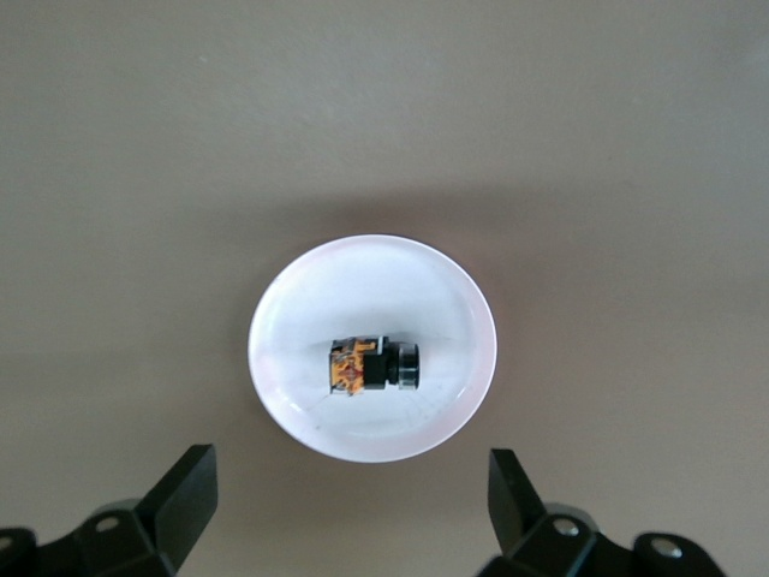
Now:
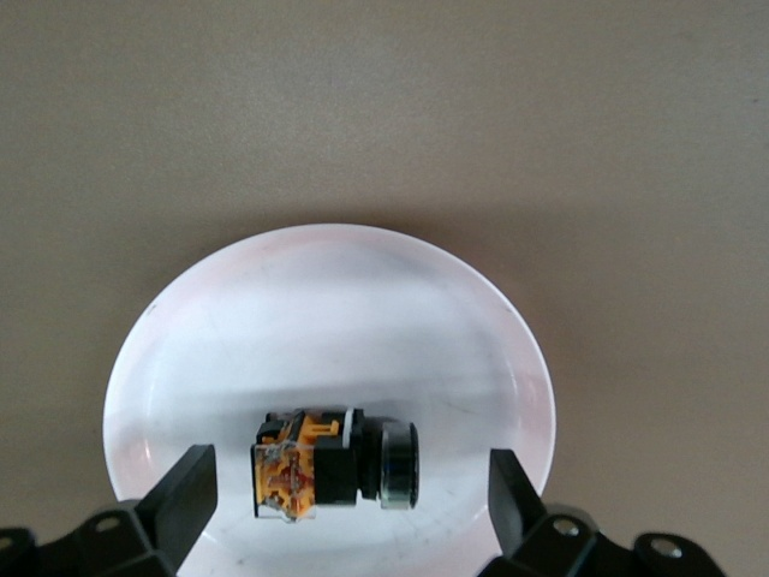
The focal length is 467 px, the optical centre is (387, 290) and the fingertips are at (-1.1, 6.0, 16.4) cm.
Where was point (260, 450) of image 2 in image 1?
[333, 355]
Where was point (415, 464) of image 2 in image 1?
[417, 365]
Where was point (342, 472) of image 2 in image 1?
[378, 368]
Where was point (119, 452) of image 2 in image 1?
[255, 360]
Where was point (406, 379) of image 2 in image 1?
[412, 319]
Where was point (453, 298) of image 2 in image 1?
[440, 275]
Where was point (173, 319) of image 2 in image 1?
[283, 287]
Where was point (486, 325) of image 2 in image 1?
[458, 290]
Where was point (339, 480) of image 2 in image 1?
[376, 372]
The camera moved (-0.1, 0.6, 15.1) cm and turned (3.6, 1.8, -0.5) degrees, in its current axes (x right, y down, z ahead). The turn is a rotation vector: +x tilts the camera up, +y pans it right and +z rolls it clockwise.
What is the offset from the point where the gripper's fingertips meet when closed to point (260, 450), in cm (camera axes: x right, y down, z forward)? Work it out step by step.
In image 1: (333, 355)
Lens distortion: small
Without the rotation = (333, 355) rotated by (-3.6, -1.8, 0.5) degrees = (317, 385)
Disparity in y = 385 − 450 = -65 px
Pixels from centre = 385 − 290 = 95 px
Depth = (focal length × move down − pixels from centre × move ahead) ÷ disparity = (467 × 0.6 − 95 × 15.1) ÷ (-65) = (280.2 − 1434.5) ÷ (-65) = -1154.3 ÷ (-65) = 17.8 cm
Right of the camera = (x − centre x) × depth ÷ focal length = (260 − 387) × 17.8 ÷ 467 = -4.8 cm
Down from the camera = (y − centre y) × depth ÷ focal length = (450 − 290) × 17.8 ÷ 467 = 6.1 cm
Offset = (right, down, depth) − fingertips = (-4.8, 6.1, 17.8) − (-1.1, 6.0, 16.4) = (-3.7, 0.1, 1.4) cm
Between the fingers? maybe
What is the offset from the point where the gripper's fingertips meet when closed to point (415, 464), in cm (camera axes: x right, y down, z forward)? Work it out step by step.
In image 1: (417, 365)
Lens distortion: small
Without the rotation = (417, 365) rotated by (-3.6, -1.8, 0.5) degrees = (402, 396)
Disparity in y = 396 − 464 = -68 px
Pixels from centre = 396 − 290 = 106 px
Depth = (focal length × move down − pixels from centre × move ahead) ÷ disparity = (467 × 0.6 − 106 × 15.1) ÷ (-68) = (280.2 − 1600.6) ÷ (-68) = -1320.4 ÷ (-68) = 19.4 cm
Right of the camera = (x − centre x) × depth ÷ focal length = (415 − 387) × 19.4 ÷ 467 = 1.2 cm
Down from the camera = (y − centre y) × depth ÷ focal length = (464 − 290) × 19.4 ÷ 467 = 7.2 cm
Offset = (right, down, depth) − fingertips = (1.2, 7.2, 19.4) − (-1.1, 6.0, 16.4) = (2.3, 1.2, 3.0) cm
Between the fingers? no
